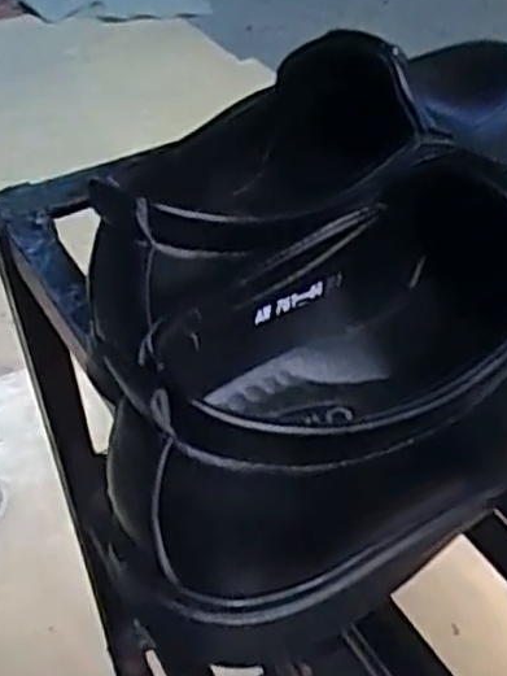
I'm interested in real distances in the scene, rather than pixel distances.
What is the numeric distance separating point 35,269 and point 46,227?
0.098 feet

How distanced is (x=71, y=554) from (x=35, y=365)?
108.2cm

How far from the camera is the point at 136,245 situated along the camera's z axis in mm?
289

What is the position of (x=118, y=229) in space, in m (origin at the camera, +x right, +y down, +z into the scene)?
(-0.044, -0.036, 0.287)

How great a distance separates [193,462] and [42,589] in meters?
1.357

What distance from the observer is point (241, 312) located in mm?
288

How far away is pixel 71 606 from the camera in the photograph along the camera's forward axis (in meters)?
1.466

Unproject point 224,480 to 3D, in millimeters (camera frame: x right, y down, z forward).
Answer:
(-7, 37, 229)

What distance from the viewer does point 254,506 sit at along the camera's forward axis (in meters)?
0.238

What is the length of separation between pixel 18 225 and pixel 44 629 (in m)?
1.143

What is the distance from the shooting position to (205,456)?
0.737 ft

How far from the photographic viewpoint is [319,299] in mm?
309

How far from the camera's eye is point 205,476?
0.750 feet

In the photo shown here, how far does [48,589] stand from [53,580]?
0.017m

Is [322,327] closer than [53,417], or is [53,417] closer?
[322,327]

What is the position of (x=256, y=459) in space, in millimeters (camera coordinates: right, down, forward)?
(1, 31, 227)

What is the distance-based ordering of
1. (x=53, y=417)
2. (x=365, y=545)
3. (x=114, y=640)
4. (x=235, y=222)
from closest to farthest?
(x=365, y=545) → (x=235, y=222) → (x=53, y=417) → (x=114, y=640)

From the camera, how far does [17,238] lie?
43.7 centimetres

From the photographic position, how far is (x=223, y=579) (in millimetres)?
252

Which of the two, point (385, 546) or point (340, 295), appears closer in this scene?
point (385, 546)

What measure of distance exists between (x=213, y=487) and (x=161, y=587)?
0.047 meters

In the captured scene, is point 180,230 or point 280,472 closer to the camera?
point 280,472

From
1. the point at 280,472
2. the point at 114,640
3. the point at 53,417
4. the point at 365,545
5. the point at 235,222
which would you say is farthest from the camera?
the point at 114,640
